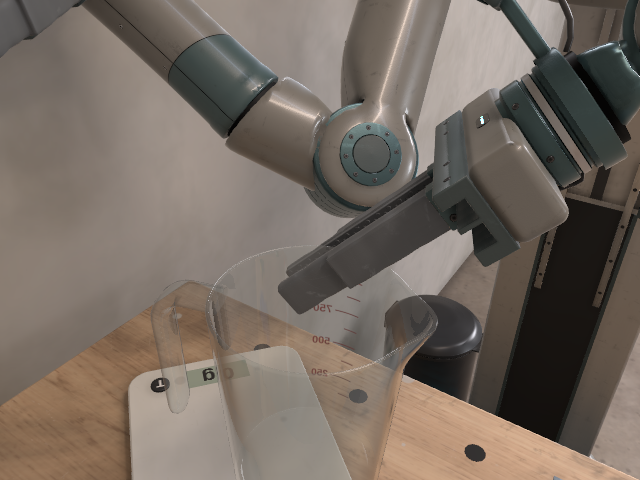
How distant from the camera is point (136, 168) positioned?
72.7 centimetres

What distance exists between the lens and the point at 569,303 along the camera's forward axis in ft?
3.046

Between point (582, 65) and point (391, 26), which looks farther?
point (391, 26)

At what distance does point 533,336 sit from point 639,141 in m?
0.380

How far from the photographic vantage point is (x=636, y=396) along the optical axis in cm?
175.6

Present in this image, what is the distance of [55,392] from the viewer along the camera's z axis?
55.5 cm

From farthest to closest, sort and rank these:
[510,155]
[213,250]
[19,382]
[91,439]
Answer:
[213,250], [19,382], [91,439], [510,155]

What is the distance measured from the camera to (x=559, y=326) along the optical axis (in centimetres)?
95.6

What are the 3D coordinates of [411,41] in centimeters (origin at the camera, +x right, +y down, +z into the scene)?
(8.6, -18.6, 52.8)

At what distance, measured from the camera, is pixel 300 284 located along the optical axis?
36.1 centimetres

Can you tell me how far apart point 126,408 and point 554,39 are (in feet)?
8.719

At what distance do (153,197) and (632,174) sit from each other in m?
0.670

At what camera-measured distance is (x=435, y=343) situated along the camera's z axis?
4.548 ft

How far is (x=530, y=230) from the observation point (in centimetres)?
26.7

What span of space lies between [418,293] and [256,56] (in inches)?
50.43

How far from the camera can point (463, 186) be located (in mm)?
264

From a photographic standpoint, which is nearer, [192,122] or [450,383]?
[192,122]

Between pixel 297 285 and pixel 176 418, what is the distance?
0.745ft

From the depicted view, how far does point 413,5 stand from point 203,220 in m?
0.474

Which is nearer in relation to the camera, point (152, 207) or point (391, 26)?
point (391, 26)

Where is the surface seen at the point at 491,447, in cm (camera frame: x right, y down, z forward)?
(15.5, 18.7, 50.9)

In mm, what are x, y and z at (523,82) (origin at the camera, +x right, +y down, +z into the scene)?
(106, -82, 293)

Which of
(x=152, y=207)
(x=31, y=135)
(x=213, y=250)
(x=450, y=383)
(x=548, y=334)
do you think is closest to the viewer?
(x=31, y=135)
